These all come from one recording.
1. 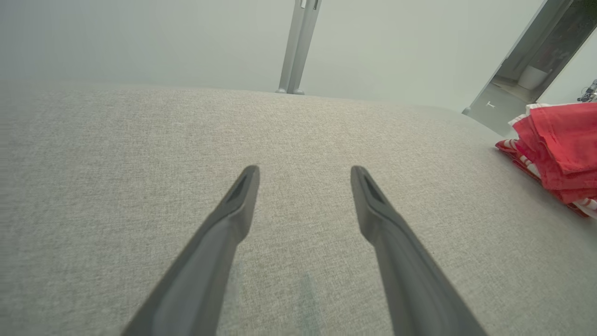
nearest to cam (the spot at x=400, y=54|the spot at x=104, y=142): spot at x=104, y=142
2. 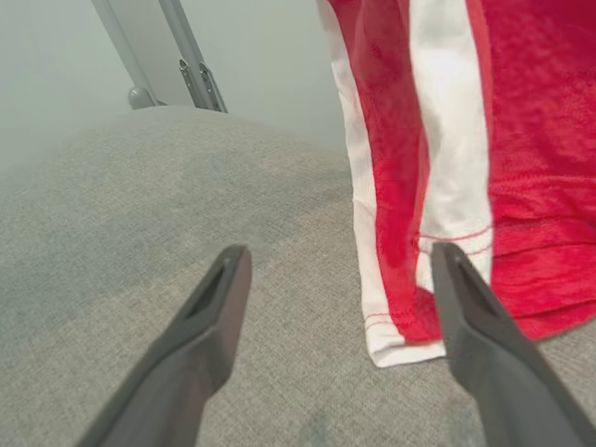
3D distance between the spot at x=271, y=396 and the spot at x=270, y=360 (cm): 1.5
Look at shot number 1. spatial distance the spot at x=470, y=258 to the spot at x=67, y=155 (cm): 34.9
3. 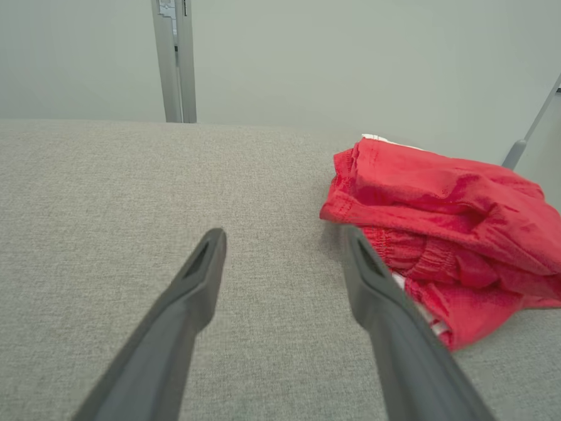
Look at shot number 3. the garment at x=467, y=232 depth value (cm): 18.5
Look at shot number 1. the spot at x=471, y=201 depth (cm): 25.6
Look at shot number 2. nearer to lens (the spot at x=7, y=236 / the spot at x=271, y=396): spot at x=271, y=396
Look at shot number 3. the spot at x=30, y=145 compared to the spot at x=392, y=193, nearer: spot at x=392, y=193
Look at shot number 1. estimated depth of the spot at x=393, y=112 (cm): 42.9
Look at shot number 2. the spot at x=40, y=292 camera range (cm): 23.6
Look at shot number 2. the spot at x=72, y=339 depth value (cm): 20.3
